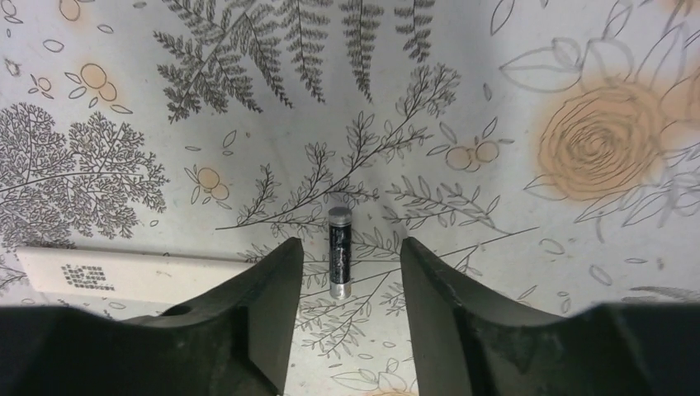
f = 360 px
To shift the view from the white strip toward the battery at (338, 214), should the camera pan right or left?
right
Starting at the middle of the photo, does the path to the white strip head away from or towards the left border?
towards
